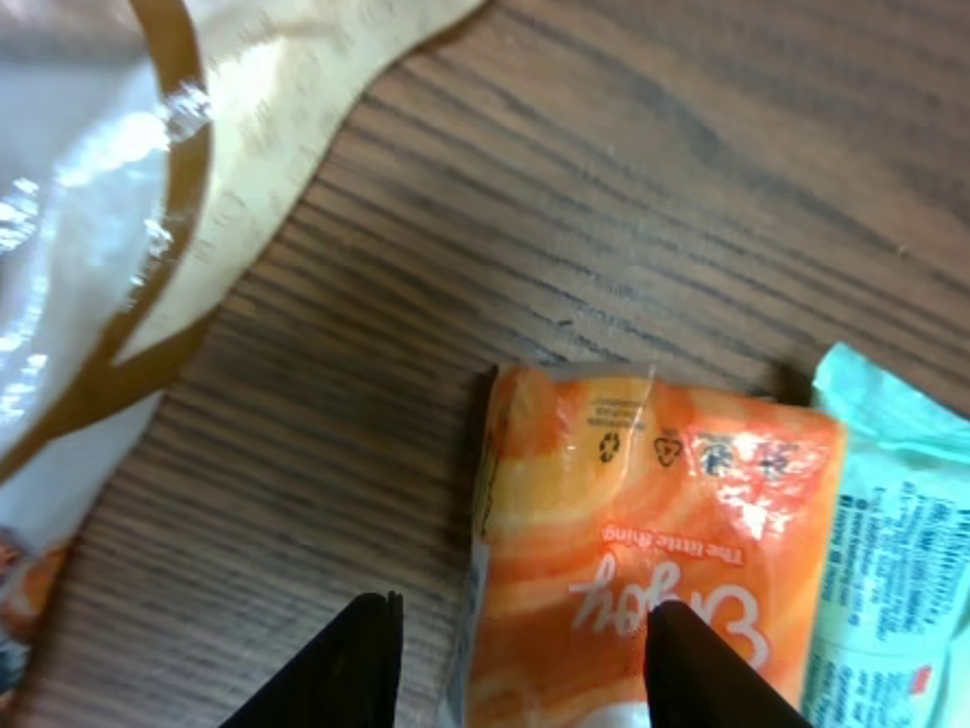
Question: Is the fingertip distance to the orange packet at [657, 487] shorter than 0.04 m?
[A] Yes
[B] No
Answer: A

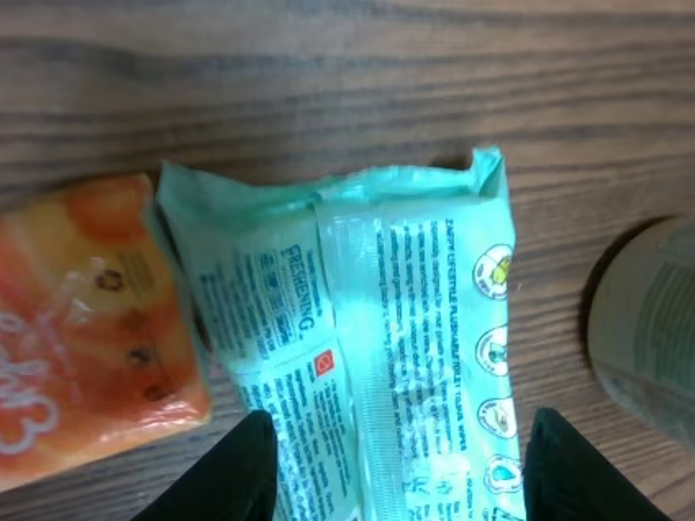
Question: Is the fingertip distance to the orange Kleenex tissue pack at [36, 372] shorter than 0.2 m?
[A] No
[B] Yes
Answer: B

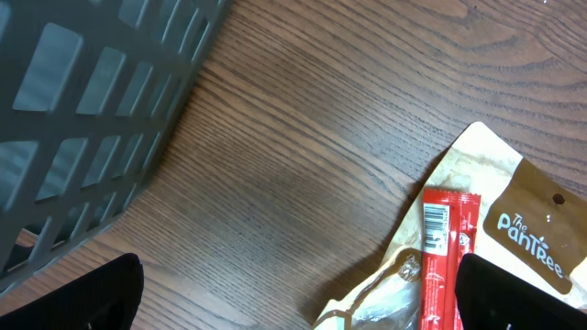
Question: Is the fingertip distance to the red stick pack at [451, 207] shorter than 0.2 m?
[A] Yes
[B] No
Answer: A

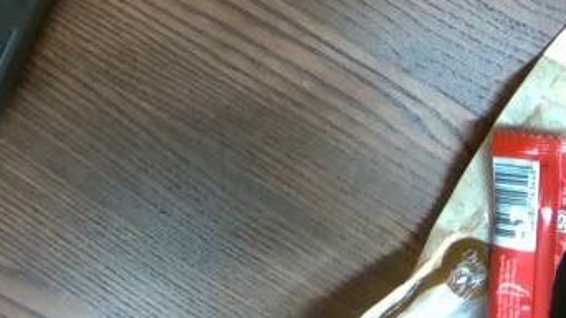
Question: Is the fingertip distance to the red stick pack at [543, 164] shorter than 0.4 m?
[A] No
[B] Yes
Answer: B

